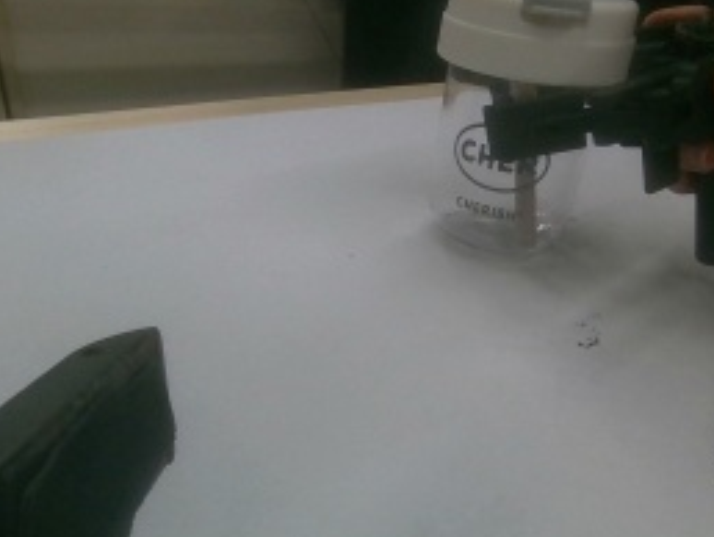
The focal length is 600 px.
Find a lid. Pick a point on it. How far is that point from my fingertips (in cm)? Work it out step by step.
Where the fingertips would meet: at (439, 347), depth ≈ 11.2 cm
Lid: at (541, 31), depth ≈ 22.9 cm
Forward = object depth − fingertip depth = 22.9 − 11.2 = 11.7 cm
Right of the fingertips ≈ 5.0 cm
Down from the fingertips ≈ -11.4 cm
Distance = √(forward² + right² + down²) = √(11.7² + 5.0² + (-11.4)²) = 17.1 cm
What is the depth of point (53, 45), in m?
1.33
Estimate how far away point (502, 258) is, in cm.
30.0
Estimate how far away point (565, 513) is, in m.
0.18
